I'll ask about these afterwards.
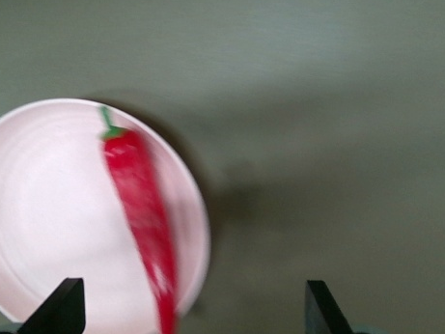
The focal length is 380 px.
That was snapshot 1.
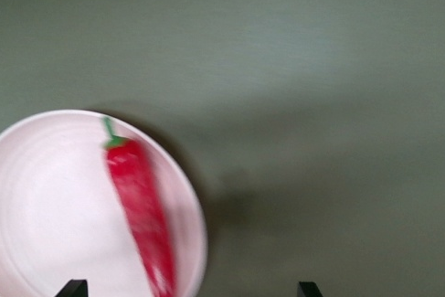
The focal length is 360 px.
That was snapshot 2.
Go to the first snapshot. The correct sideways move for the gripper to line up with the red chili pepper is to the left.
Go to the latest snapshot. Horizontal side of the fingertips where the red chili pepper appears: left
